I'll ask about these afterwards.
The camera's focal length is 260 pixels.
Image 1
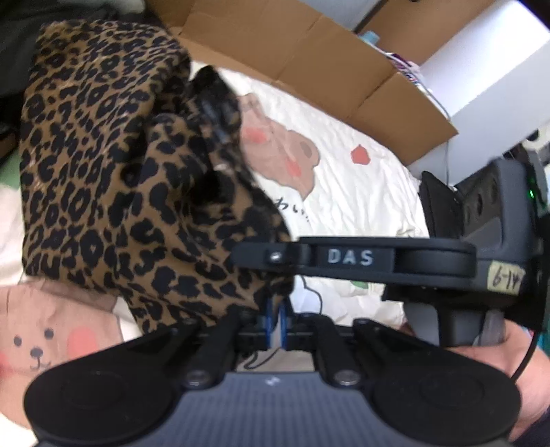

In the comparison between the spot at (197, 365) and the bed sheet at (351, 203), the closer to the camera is the spot at (197, 365).
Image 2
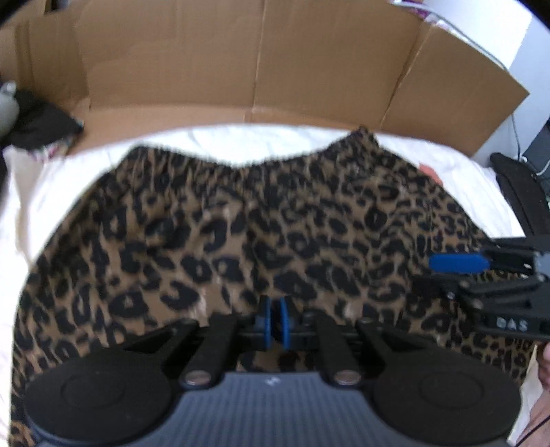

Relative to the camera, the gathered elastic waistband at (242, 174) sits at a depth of 20.9 centimetres.
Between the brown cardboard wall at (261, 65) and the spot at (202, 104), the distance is 11.2 centimetres.
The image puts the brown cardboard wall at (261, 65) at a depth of 29.0 centimetres.
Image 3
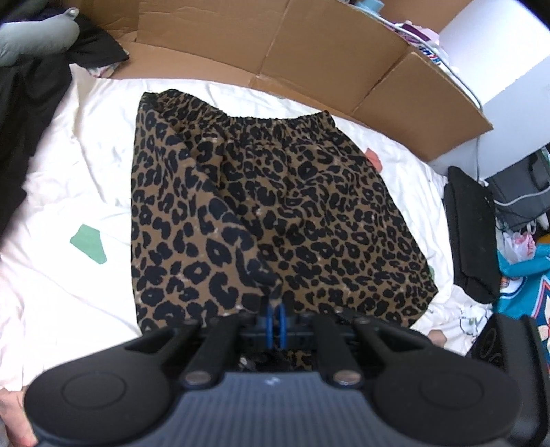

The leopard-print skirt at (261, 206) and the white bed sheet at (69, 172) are 25.4 centimetres apart.
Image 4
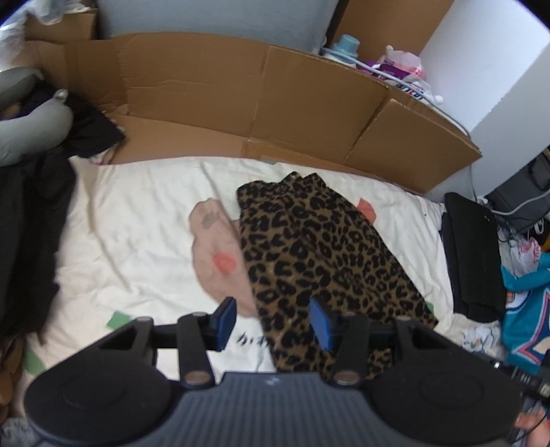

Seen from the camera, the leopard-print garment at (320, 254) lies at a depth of 37.9 centimetres.
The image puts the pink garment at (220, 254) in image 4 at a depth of 36.9 centimetres.
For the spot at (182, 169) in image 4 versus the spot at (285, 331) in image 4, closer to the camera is the spot at (285, 331) in image 4.
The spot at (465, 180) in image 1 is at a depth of 64.2 centimetres.
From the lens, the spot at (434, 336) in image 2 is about 17.1 centimetres away.
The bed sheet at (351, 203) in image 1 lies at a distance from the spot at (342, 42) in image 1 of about 38.4 centimetres.
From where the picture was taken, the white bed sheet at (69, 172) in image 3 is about 24.1 centimetres away.
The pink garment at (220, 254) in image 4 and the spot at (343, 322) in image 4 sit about 29.2 centimetres from each other.
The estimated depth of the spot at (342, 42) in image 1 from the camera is 43.5 centimetres.
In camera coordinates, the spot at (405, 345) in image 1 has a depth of 7.4 centimetres.
